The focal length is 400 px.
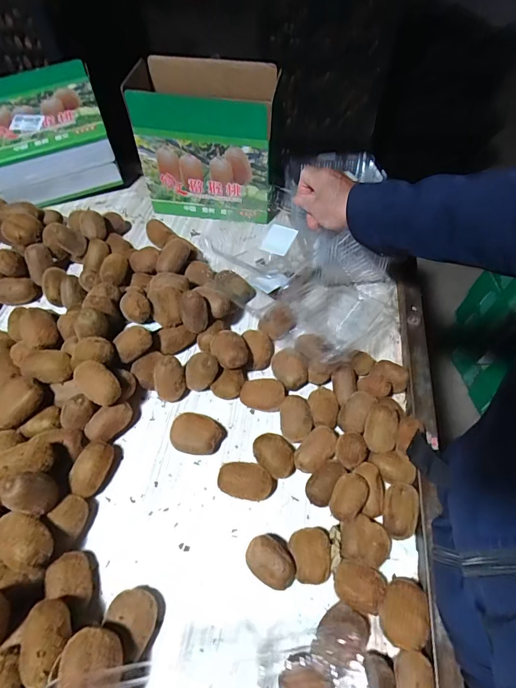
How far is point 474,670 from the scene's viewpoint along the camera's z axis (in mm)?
328

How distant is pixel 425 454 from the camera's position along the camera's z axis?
418mm

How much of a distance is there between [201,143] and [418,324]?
1.572 feet

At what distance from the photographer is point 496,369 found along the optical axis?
1264mm

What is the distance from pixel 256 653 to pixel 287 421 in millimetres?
246

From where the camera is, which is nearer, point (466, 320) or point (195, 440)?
point (195, 440)

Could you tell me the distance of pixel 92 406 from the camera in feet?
1.71

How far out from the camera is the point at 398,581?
0.42 metres

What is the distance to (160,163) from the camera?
75.5cm

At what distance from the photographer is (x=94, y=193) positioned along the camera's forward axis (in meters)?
0.89

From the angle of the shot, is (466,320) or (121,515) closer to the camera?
(121,515)

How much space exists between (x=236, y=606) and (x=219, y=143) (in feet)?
2.26

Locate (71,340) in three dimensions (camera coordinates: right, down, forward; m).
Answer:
(-0.271, -0.004, 0.582)

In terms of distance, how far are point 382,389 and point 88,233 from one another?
58.4 centimetres

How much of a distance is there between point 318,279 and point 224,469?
34.8cm

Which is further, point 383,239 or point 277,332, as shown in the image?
point 277,332

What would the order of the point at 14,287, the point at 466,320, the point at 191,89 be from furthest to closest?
the point at 466,320
the point at 191,89
the point at 14,287

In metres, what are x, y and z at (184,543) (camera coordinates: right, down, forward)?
(-0.085, 0.232, 0.465)

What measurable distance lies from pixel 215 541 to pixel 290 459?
12.9 cm

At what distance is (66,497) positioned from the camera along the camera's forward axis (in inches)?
18.42

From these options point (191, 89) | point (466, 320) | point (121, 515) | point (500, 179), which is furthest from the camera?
point (466, 320)

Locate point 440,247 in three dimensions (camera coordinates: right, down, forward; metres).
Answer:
(0.213, -0.112, 0.467)

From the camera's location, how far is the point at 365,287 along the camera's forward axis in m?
0.67
